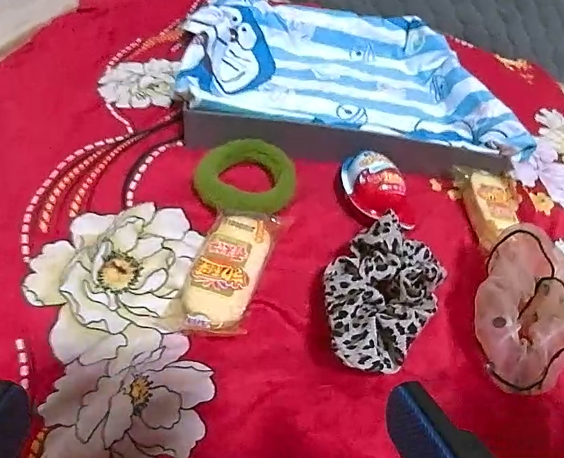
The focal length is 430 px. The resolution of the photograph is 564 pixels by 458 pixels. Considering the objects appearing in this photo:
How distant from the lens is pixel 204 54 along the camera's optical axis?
37.9 centimetres

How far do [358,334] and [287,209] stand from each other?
12.0 centimetres

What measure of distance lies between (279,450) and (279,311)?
8.9 centimetres

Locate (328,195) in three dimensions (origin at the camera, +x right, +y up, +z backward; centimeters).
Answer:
(3.7, 2.6, -33.4)

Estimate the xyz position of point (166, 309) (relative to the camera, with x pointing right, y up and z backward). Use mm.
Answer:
(-68, -48, -243)

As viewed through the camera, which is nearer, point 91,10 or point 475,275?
point 475,275

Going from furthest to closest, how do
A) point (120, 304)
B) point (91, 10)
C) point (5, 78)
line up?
point (91, 10) > point (5, 78) > point (120, 304)

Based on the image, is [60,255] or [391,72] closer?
[60,255]

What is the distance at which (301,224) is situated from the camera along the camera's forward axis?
310mm

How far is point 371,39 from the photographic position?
50.6 centimetres

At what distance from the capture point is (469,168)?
1.216 ft

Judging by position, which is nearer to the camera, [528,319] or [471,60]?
[528,319]

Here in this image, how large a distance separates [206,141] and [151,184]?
0.066 m

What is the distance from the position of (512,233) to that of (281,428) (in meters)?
0.198

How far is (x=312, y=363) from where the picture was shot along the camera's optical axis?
0.237m

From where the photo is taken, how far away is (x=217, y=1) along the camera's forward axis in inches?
19.60

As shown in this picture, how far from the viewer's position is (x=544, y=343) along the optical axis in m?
0.235

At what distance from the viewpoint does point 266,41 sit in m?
0.490

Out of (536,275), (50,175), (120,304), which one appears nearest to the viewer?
(120,304)

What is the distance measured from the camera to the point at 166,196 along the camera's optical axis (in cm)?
30.4

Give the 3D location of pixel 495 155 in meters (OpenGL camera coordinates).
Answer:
(0.205, 0.071, -0.366)

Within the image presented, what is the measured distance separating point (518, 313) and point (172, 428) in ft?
0.745

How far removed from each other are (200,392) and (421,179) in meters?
0.274
